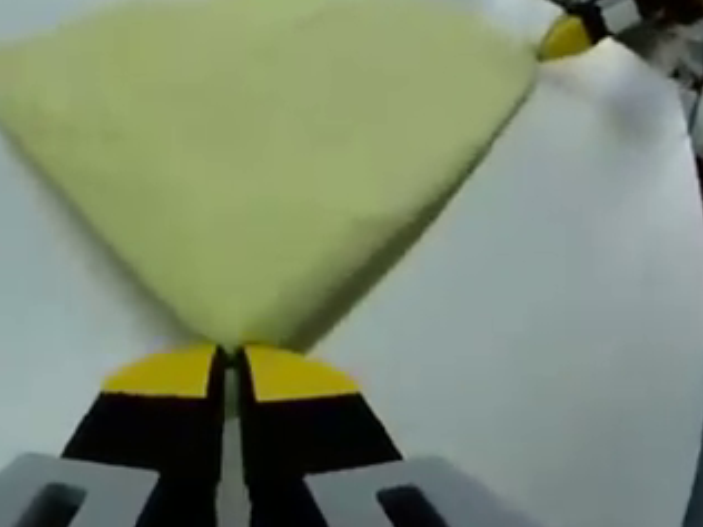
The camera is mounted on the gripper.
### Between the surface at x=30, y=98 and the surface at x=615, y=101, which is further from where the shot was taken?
The surface at x=615, y=101.

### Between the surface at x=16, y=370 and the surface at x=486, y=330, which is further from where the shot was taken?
The surface at x=486, y=330.

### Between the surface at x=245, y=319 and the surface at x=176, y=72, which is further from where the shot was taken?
The surface at x=176, y=72.

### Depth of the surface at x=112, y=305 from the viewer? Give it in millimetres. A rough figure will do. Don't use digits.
One hundred thirty-five millimetres.

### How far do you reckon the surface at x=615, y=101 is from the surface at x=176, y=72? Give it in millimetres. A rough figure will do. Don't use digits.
Three hundred ninety-six millimetres.

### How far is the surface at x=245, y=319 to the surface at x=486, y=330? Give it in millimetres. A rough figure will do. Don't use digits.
Ninety-one millimetres.

